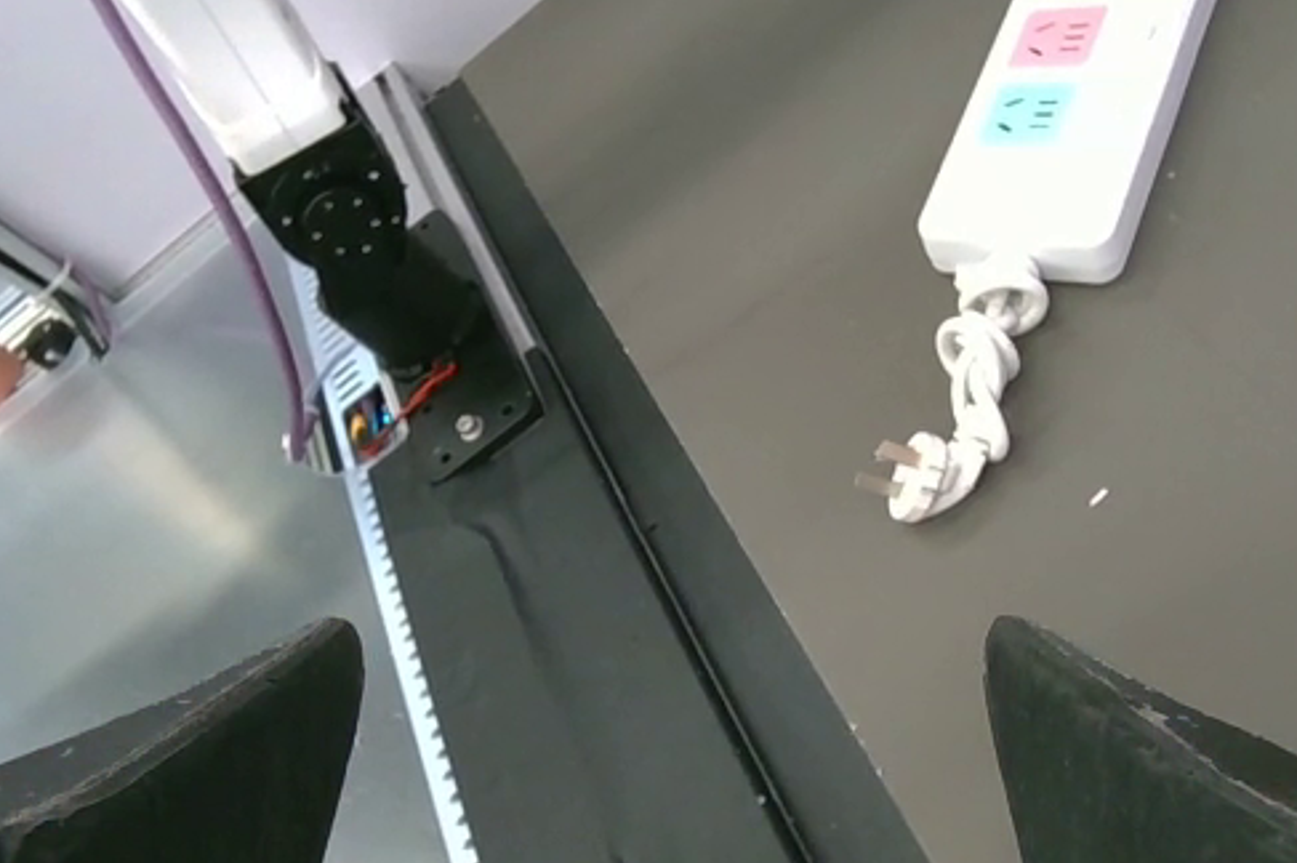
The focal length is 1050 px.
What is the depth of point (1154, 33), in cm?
40.6
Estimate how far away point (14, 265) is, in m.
0.745
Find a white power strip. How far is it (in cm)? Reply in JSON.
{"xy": [1050, 169], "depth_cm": 39.9}
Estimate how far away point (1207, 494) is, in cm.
34.5
